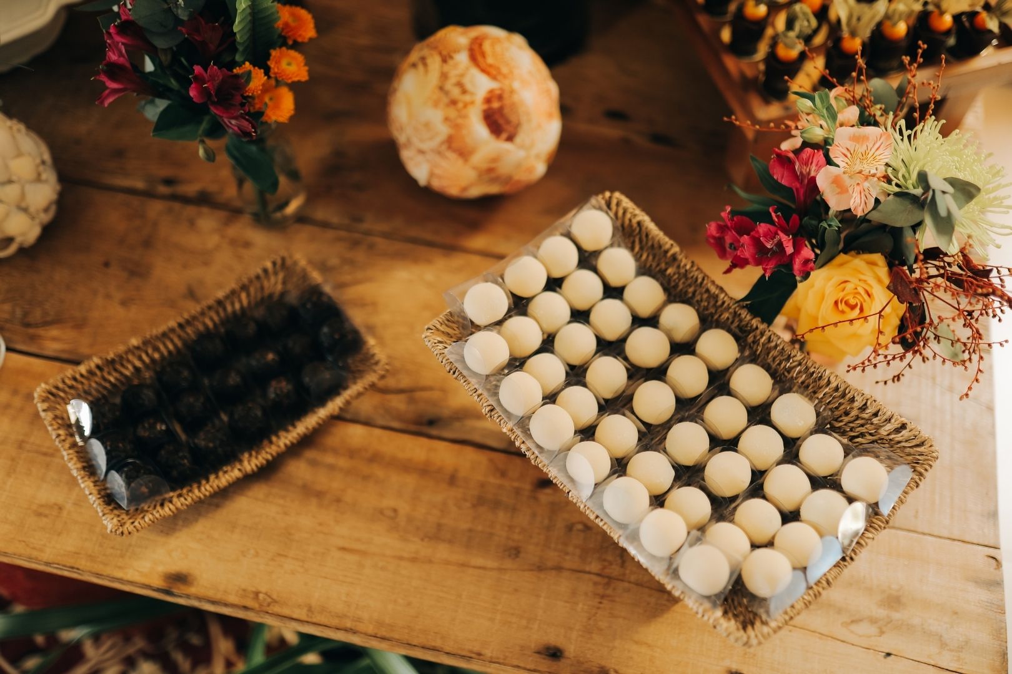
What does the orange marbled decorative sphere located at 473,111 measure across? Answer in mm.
125 mm
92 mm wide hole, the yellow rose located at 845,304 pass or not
Yes
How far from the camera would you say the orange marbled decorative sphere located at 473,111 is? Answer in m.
0.757 m
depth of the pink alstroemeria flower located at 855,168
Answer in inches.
23.4 in
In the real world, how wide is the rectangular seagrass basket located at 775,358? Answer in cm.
16.1 cm
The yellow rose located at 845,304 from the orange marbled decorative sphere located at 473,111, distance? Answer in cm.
29.3 cm
